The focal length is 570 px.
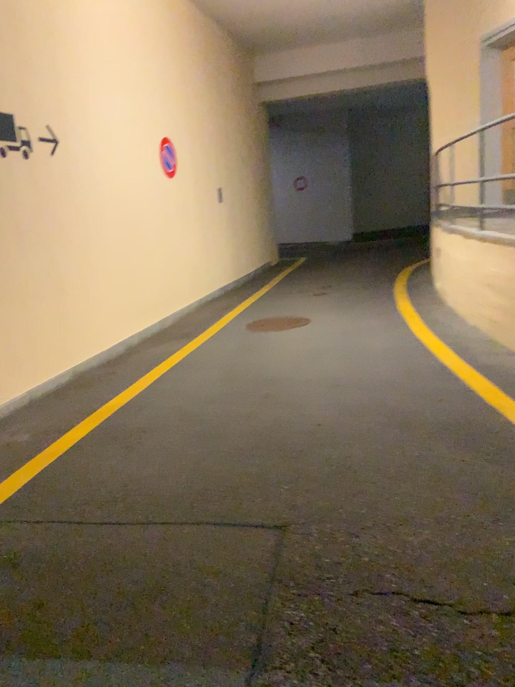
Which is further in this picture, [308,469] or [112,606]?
[308,469]

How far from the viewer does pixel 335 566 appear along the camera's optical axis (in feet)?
7.26

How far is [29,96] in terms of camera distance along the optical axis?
15.1 ft

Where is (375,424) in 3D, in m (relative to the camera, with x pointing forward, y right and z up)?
(3.47, 0.73, -0.54)

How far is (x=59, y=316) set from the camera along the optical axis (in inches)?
187

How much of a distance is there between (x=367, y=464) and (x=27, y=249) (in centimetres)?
323

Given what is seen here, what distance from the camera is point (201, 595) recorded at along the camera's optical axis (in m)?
2.14

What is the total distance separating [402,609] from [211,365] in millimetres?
3208

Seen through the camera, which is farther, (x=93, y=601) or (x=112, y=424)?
(x=112, y=424)

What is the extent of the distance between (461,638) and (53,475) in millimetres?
2266

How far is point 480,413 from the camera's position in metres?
3.49

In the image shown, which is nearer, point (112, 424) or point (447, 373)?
point (112, 424)

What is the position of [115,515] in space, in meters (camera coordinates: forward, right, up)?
(2.73, -0.68, -0.86)

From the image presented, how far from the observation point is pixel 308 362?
481 cm

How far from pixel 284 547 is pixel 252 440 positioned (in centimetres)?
112

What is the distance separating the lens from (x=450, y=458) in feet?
9.68

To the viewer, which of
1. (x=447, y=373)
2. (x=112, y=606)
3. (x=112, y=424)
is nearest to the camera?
(x=112, y=606)

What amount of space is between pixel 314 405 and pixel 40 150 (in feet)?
9.76

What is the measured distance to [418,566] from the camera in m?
2.17

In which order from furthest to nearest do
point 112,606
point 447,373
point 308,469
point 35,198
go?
1. point 35,198
2. point 447,373
3. point 308,469
4. point 112,606

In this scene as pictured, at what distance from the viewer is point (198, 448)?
3396mm

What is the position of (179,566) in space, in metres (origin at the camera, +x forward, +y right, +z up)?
(2.32, -0.31, -0.94)

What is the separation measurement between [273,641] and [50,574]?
102 centimetres
